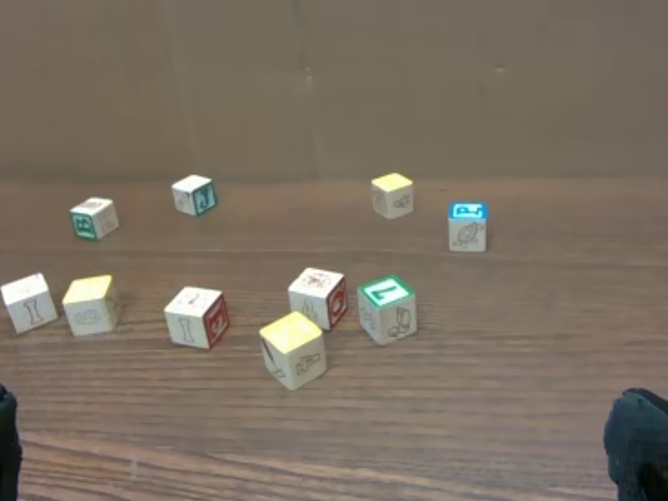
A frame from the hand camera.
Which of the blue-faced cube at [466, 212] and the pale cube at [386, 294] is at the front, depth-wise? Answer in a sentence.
Comparing how far the blue-faced cube at [466, 212] and the pale cube at [386, 294] are from the camera, the nearer is the pale cube.
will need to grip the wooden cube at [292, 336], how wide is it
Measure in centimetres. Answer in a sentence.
A grasp on the wooden cube at [292, 336] requires a jaw opening of about 4.1 centimetres.
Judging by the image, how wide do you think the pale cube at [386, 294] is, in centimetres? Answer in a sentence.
To grasp the pale cube at [386, 294], the gripper must open about 3.6 centimetres.
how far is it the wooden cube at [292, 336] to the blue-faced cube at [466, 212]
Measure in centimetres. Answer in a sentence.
The 3D distance between the wooden cube at [292, 336] and the blue-faced cube at [466, 212] comes to 19.3 centimetres.
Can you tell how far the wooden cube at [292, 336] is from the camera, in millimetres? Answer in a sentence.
Measured from the camera, the wooden cube at [292, 336] is 363 millimetres away.
